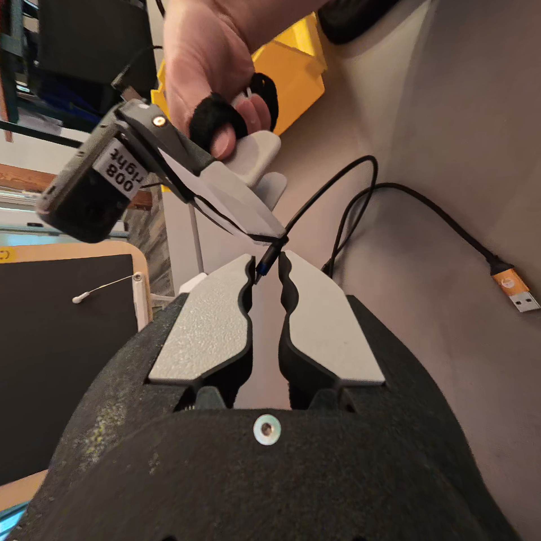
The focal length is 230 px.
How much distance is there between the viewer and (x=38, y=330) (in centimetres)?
32.9

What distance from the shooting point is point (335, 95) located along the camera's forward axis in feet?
0.877

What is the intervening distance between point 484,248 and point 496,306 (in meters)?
0.044

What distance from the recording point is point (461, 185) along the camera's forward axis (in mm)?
186

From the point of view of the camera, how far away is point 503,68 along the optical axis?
0.168 metres

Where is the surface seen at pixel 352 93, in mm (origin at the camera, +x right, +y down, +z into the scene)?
(91, -197, 253)

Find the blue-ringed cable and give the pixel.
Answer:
[265, 263]

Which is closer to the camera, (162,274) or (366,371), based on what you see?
(366,371)

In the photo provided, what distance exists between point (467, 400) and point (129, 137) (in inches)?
12.85

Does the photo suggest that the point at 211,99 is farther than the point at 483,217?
No

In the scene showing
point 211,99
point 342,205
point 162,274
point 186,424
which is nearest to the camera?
point 186,424

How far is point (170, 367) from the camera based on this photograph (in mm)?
66

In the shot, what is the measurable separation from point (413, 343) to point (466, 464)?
0.190 metres

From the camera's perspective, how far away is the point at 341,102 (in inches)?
10.31

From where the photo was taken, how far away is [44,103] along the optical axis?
2.076 meters

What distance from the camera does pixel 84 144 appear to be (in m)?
0.168

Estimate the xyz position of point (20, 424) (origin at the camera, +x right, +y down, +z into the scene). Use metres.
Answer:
(-0.328, 0.202, 0.298)

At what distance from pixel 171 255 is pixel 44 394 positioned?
1.271 ft
